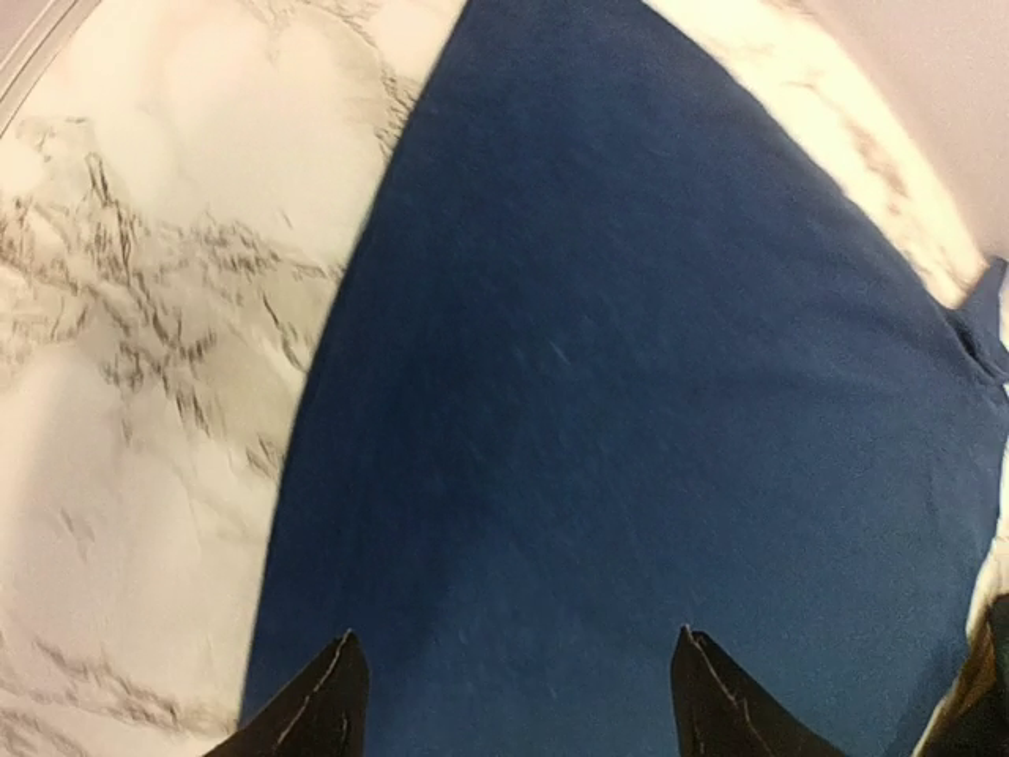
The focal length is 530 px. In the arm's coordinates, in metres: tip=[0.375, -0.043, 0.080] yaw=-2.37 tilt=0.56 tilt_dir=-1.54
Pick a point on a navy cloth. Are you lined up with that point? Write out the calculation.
Navy cloth: at (636, 390)
Going straight down, the gripper lands at: (425, 547)
Gap right in the picture ≈ 0.083 m
Gap up in the picture ≈ 0.049 m
Picture right, in the arm's axes = (cos(yaw), sin(yaw)) = (cos(-2.37), sin(-2.37)) = (-0.717, -0.697)
Picture up, in the arm's axes = (-sin(yaw), cos(yaw)) = (0.697, -0.717)
Move = gap right × picture right + gap up × picture up = 0.083 × (-0.717, -0.697) + 0.049 × (0.697, -0.717) = (-0.025, -0.093) m
Target = tip + move = (0.375, -0.043) + (-0.025, -0.093) = (0.350, -0.136) m
Length of the move = √((-0.025)² + (-0.093)²) = 0.096 m
Lined up (within 0.02 m)? 0.096 ≥ 0.02, so no
